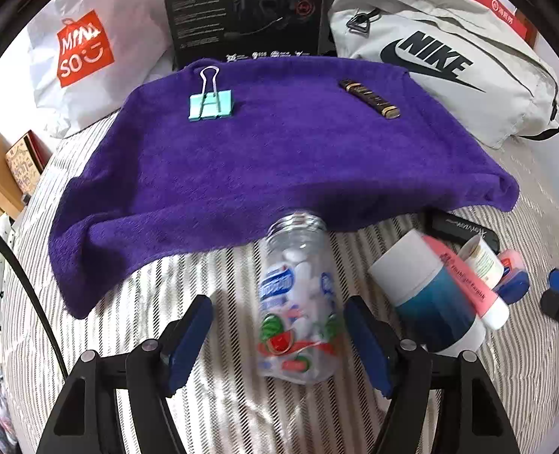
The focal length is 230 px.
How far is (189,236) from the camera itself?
0.384ft

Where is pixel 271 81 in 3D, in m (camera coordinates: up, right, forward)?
(0.168, -0.009, 0.229)

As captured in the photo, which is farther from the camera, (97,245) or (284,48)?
(284,48)

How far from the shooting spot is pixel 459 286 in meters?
0.095

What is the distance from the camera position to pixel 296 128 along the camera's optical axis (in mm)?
187

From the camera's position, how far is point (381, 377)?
0.063 meters

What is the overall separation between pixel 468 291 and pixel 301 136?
166 millimetres

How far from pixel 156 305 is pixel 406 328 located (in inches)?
5.83

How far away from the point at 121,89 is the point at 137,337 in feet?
0.987

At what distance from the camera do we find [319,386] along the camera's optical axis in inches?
3.78

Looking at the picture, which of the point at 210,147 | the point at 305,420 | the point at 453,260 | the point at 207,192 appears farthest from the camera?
the point at 210,147

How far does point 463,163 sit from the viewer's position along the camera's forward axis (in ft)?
0.524

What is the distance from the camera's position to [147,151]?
0.588 feet

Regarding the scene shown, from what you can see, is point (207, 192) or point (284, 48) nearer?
point (207, 192)

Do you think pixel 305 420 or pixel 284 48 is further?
pixel 284 48

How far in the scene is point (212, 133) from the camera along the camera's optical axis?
0.186 meters

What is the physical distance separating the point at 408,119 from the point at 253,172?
7.25 inches

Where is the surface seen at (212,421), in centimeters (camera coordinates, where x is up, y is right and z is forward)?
(-10.1, -3.5, 8.5)

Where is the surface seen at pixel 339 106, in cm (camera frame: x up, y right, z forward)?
(12.6, 6.2, 21.1)

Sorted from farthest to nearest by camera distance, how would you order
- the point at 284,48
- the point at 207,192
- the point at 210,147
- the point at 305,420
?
the point at 284,48, the point at 210,147, the point at 207,192, the point at 305,420

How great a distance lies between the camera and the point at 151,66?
0.227m

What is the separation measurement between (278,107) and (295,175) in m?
0.095

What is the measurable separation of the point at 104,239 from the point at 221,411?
0.113 m
